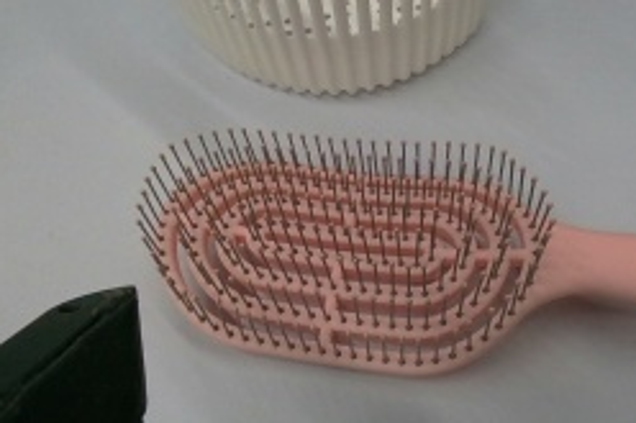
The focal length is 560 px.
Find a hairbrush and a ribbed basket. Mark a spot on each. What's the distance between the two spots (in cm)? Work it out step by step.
Hairbrush: at (357, 255), depth ≈ 17.2 cm
Ribbed basket: at (324, 24), depth ≈ 19.0 cm
Difference across the image ≈ 8.0 cm
Depth difference = 19.0 - 17.2 = 1.8 cm
Total distance = √(difference across the image² + depth difference²) = √(8.0² + 1.8²) = 8.2 cm
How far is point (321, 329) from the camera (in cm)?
16.6
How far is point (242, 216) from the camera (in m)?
0.18
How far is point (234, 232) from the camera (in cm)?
17.7
